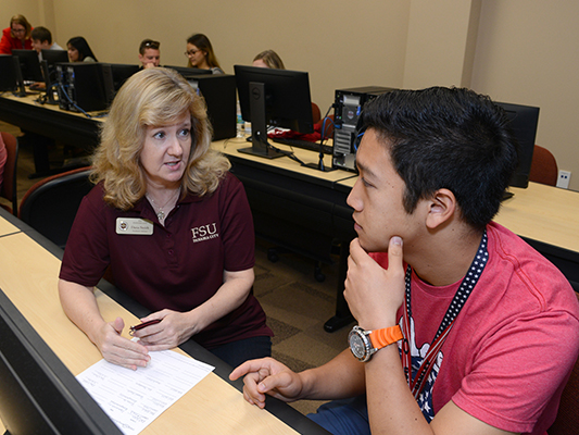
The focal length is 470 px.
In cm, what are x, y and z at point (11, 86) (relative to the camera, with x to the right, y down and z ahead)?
(-298, -140, 498)

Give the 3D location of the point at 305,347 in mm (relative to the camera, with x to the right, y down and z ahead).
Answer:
(78, 628, 2265)

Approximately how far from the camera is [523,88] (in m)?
3.51

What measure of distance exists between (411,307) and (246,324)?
2.09ft

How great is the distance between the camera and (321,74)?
4.68m

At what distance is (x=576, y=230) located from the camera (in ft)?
6.05

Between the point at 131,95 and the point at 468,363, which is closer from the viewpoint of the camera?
the point at 468,363

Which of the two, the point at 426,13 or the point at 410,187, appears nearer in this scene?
the point at 410,187

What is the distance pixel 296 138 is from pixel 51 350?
2.39m

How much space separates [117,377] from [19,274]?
0.56m

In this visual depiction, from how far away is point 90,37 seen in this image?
7.27 m

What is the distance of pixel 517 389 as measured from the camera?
723mm

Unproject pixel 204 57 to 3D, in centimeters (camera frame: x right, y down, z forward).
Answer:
(-84, -158, 461)

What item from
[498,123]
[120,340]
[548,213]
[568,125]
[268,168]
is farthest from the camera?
[568,125]

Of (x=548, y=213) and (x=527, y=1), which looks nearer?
(x=548, y=213)

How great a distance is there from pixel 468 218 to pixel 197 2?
5.59 metres

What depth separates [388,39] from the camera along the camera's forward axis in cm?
410

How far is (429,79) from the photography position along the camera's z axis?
382 centimetres

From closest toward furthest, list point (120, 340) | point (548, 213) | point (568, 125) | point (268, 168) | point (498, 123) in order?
1. point (498, 123)
2. point (120, 340)
3. point (548, 213)
4. point (268, 168)
5. point (568, 125)

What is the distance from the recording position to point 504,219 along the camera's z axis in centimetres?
193

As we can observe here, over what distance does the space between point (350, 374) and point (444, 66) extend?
3234mm

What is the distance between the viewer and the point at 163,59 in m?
6.23

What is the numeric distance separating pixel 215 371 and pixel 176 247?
1.54 ft
